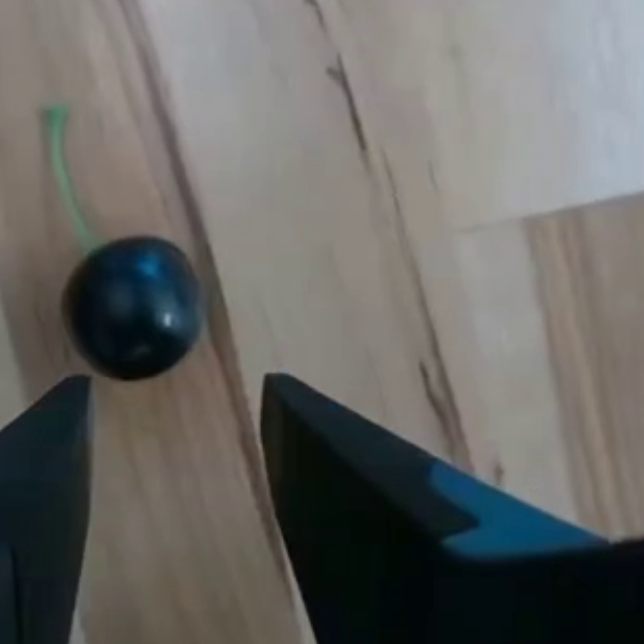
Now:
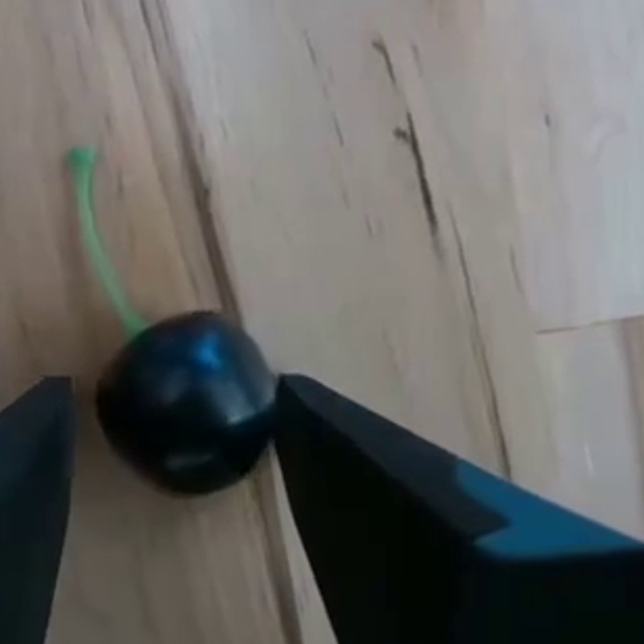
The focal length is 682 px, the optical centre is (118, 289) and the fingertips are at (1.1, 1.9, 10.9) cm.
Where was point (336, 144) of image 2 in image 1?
[278, 84]
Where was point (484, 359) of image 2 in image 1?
[411, 256]
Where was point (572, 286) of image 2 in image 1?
[482, 191]
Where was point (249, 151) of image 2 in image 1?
[207, 97]
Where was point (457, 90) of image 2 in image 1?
[377, 32]
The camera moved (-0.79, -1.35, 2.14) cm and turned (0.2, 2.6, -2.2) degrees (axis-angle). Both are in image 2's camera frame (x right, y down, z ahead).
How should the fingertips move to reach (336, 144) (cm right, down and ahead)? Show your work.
Match in image 1: (278, 84)
Lens distortion: small
With the camera's turn undone = (278, 84) rotated by (-0.2, -2.6, 2.2) degrees = (253, 94)
Disparity in x = 253 - 336 = -83 px
Pixels from centre = 253 - 118 = 135 px
Depth = (focal length * move right - pixels from centre * move ahead) / disparity = (682 * (-0.79) - 135 * 2.14) / (-83) = (-538.78 - 288.9) / (-83) = -827.68 / (-83) = 10.0 cm
Right of the camera = (x - centre x) * depth / focal length = (336 - 118) * 10.0 / 682 = 3.2 cm
Down from the camera = (y - centre y) * depth / focal length = (144 - 289) * 10.0 / 682 = -2.1 cm
From the fingertips = (right, down, depth) - fingertips = (3.2, -2.1, 10.0) - (1.1, 1.9, 10.9) = (2.1, -4.0, -0.9) cm
Would closing now pinch that exact spot? no
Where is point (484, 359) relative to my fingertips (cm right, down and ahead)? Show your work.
Match in image 1: (411, 256)
Lens distortion: small
With the camera's turn undone = (411, 256) rotated by (-0.2, -2.6, 2.2) degrees = (376, 269)
Disparity in x = 376 - 484 = -108 px
Pixels from centre = 376 - 118 = 258 px
Depth = (focal length * move right - pixels from centre * move ahead) / disparity = (682 * (-0.79) - 258 * 2.14) / (-108) = (-538.78 - 552.12) / (-108) = -1090.9 / (-108) = 10.1 cm
Right of the camera = (x - centre x) * depth / focal length = (484 - 118) * 10.1 / 682 = 5.4 cm
Down from the camera = (y - centre y) * depth / focal length = (359 - 289) * 10.1 / 682 = 1.0 cm
From the fingertips = (right, down, depth) - fingertips = (5.4, 1.0, 10.1) - (1.1, 1.9, 10.9) = (4.3, -0.9, -0.8) cm
Would closing now pinch that exact spot? maybe
